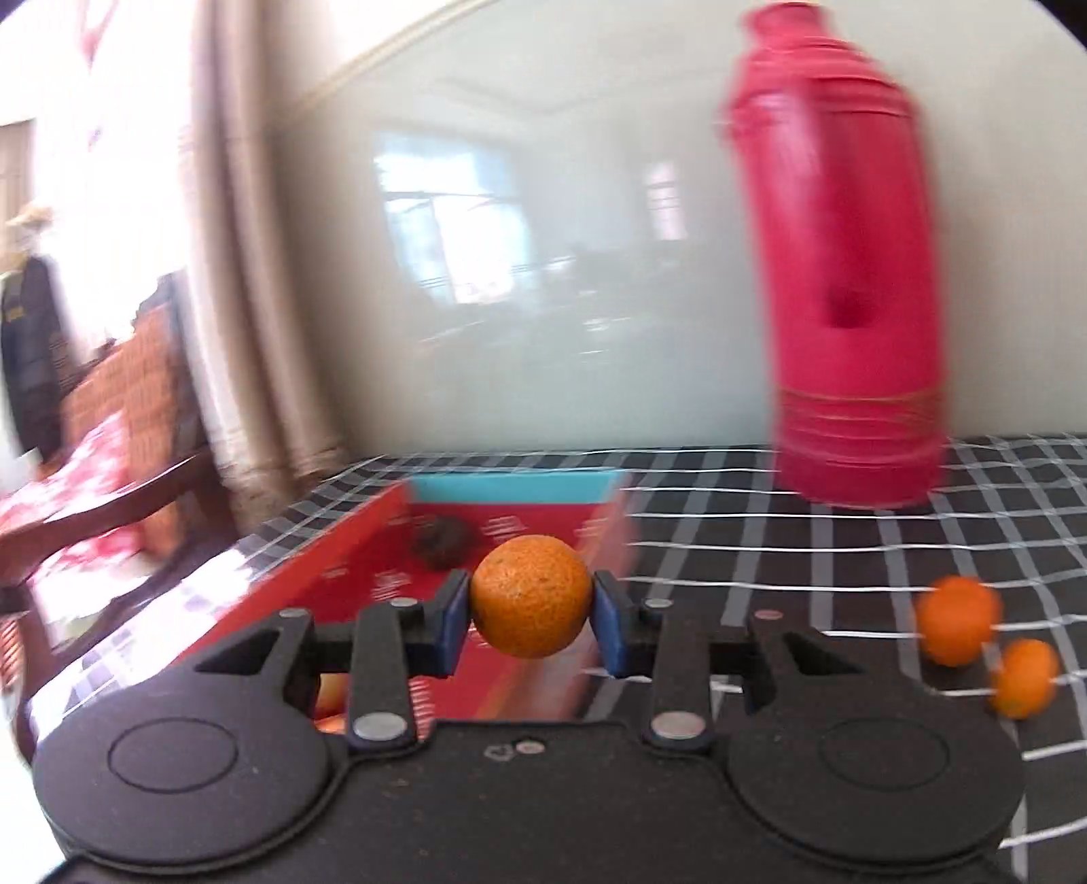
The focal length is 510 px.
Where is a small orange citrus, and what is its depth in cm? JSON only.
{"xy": [530, 593], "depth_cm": 11.2}
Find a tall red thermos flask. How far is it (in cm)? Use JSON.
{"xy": [824, 133], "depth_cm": 20.9}
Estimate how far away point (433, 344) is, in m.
0.591
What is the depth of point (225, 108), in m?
0.482
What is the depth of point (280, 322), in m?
0.595
